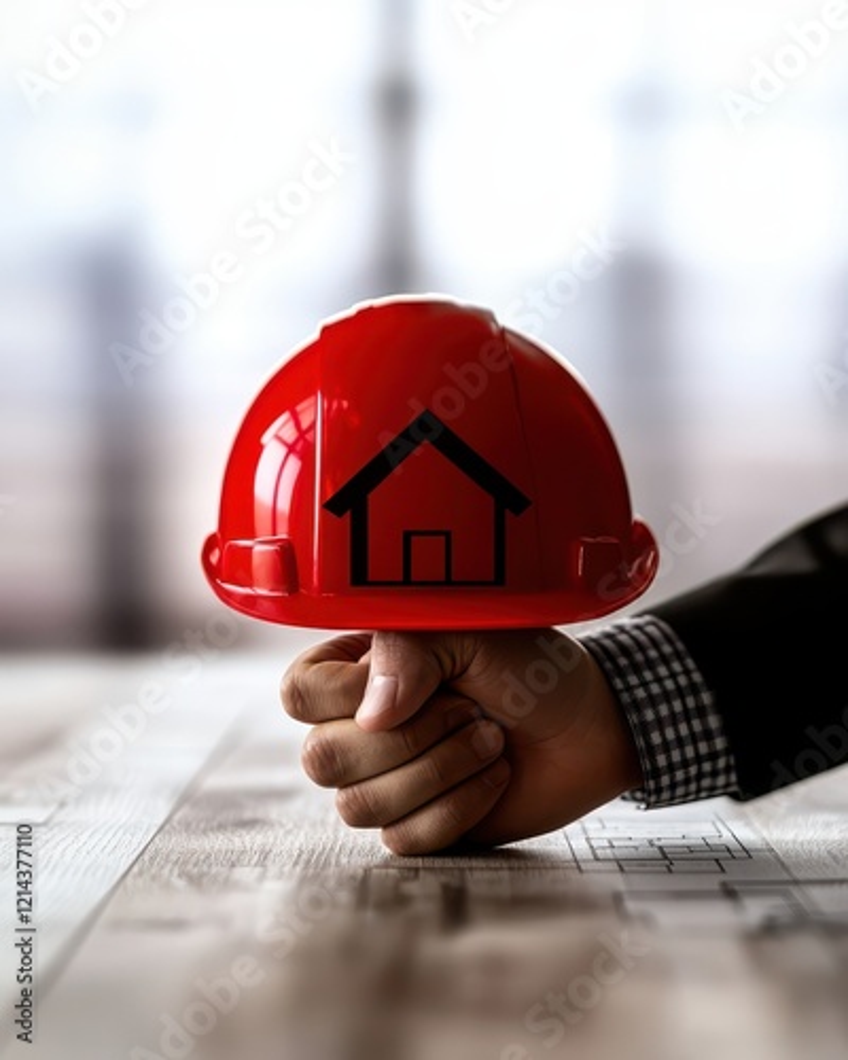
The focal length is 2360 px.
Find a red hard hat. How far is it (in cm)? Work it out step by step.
Position in the image: (425, 484)
Endpoints: (225, 471), (628, 492)
Size in the image = sqrt((628 - 225)^2 + (492 - 471)^2) = 404 px
Physical size: about 14.0 cm
Depth = focal length * physical size / size in the image = 2360 * 14.0 / 404 = 81.8 cm
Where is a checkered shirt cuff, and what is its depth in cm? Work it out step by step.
Position in the image: (664, 711)
Endpoints: (622, 620), (704, 798)
Size in the image = sqrt((704 - 622)^2 + (798 - 620)^2) = 196 px
Physical size: about 7.4 cm
Depth = focal length * physical size / size in the image = 2360 * 7.4 / 196 = 89.1 cm
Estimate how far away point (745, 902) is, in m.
0.80
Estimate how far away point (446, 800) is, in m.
0.85
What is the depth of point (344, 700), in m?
0.85
